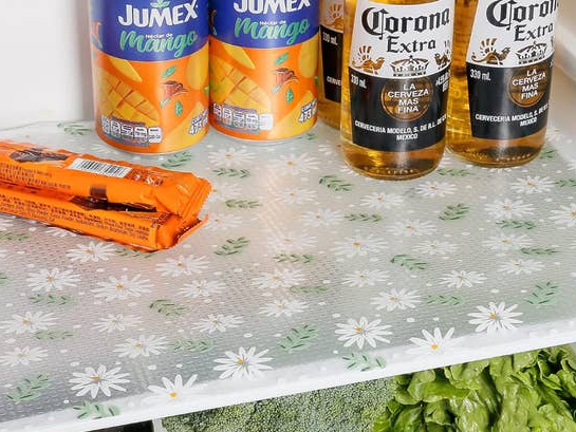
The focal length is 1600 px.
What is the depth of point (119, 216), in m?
0.824
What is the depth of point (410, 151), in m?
0.871
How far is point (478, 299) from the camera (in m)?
0.793
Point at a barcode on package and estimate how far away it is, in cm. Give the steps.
Location: (99, 167)
Endpoints: (70, 164), (131, 170)
Span in pixels = sqrt((131 - 70)**2 + (170 - 164)**2) = 61 px
Real span ~ 3.2 cm
Distance = focal length * real span / span in pixels = 1600 * 3.2 / 61 = 83.9 cm
